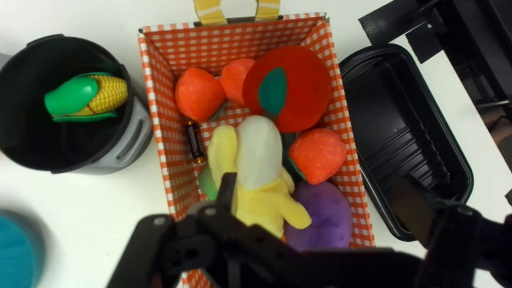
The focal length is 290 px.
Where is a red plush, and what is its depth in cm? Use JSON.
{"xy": [200, 93], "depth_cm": 29.0}
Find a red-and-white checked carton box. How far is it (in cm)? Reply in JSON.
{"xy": [180, 46], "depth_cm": 27.3}
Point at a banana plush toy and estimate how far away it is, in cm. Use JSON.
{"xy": [246, 148], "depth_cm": 22.7}
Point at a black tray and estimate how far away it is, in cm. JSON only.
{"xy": [406, 143], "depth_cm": 41.3}
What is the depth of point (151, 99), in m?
0.242
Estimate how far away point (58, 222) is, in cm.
30.7
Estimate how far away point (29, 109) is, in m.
0.264
